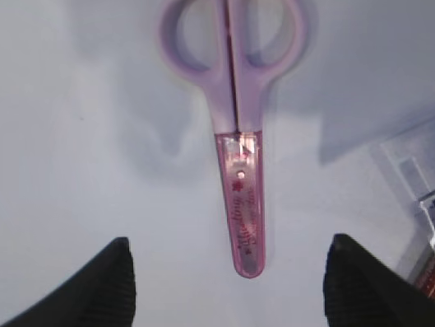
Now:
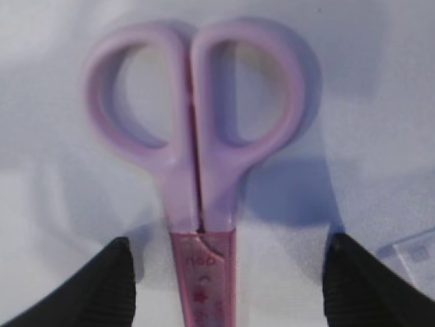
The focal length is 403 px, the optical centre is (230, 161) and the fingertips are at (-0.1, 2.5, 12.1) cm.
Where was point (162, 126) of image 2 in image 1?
[208, 56]
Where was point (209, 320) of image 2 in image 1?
[244, 207]
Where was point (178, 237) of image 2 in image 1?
[221, 137]
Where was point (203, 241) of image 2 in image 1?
[239, 140]
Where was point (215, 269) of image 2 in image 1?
[248, 163]
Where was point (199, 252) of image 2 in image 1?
[236, 149]
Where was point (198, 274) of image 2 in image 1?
[236, 168]
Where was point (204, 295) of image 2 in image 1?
[240, 185]
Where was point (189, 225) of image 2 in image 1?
[228, 127]
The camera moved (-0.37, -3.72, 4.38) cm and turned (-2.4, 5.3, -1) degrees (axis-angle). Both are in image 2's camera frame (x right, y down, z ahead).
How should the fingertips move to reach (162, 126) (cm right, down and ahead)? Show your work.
In image 1: (208, 56)
Lens distortion: small
With the camera's turn undone = (208, 56) rotated by (2.4, -5.3, 1) degrees = (172, 36)
Parallax in y = 36 - 126 = -90 px
Pixels from centre = 36 - 161 = -125 px
Depth = (focal length × move down - pixels from centre × move ahead) / parallax = (403 × (-3.72) - (-125) × 4.38) / (-90) = (-1499.16 - (-547.5)) / (-90) = -951.66 / (-90) = 10.6 cm
Right of the camera = (x - centre x) × depth / focal length = (162 - 230) × 10.6 / 403 = -1.8 cm
Down from the camera = (y - centre y) × depth / focal length = (126 - 161) × 10.6 / 403 = -0.9 cm
From the fingertips = (right, down, depth) - fingertips = (-1.8, -0.9, 10.6) - (-0.1, 2.5, 12.1) = (-1.7, -3.4, -1.5) cm
Between the fingers? no
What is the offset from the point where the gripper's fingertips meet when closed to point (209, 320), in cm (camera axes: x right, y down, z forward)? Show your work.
In image 1: (244, 207)
Lens distortion: small
With the camera's turn undone = (244, 207) rotated by (2.4, -5.3, 1) degrees = (206, 190)
Parallax in y = 190 - 320 = -130 px
Pixels from centre = 190 - 161 = 29 px
Depth = (focal length × move down - pixels from centre × move ahead) / parallax = (403 × (-3.72) - 29 × 4.38) / (-130) = (-1499.16 - 127.02) / (-130) = -1626.18 / (-130) = 12.5 cm
Right of the camera = (x - centre x) × depth / focal length = (209 - 230) × 12.5 / 403 = -0.7 cm
Down from the camera = (y - centre y) × depth / focal length = (320 - 161) × 12.5 / 403 = 4.9 cm
From the fingertips = (right, down, depth) - fingertips = (-0.7, 4.9, 12.5) - (-0.1, 2.5, 12.1) = (-0.6, 2.4, 0.4) cm
Between the fingers? no
